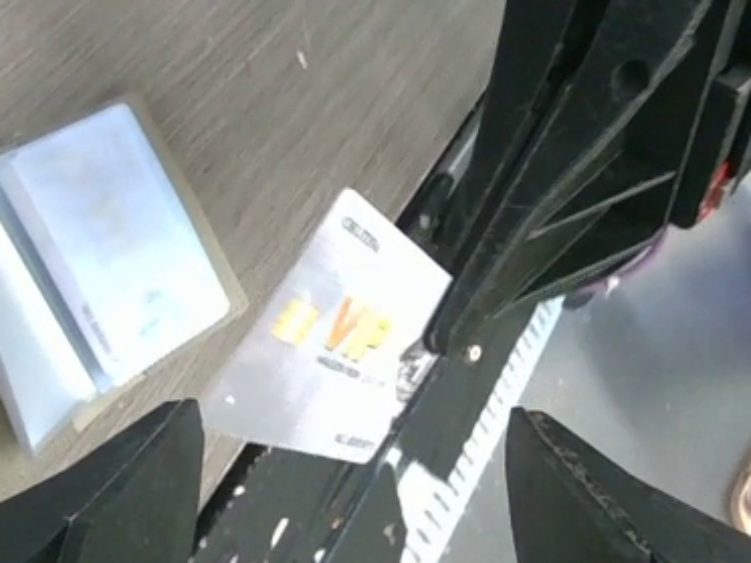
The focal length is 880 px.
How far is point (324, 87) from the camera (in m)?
0.441
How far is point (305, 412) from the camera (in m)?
0.195
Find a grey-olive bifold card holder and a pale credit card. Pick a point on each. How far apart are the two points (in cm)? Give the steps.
Grey-olive bifold card holder: pixel (11, 283), depth ≈ 30.7 cm
Pale credit card: pixel (303, 394), depth ≈ 19.2 cm
Gap in the image plane ≈ 11.5 cm
Depth gap = 30.7 - 19.2 = 11.5 cm
Total distance = sqrt(gap in the image plane^2 + depth gap^2) = sqrt(11.5^2 + 11.5^2) = 16.3 cm
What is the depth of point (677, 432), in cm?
65.6
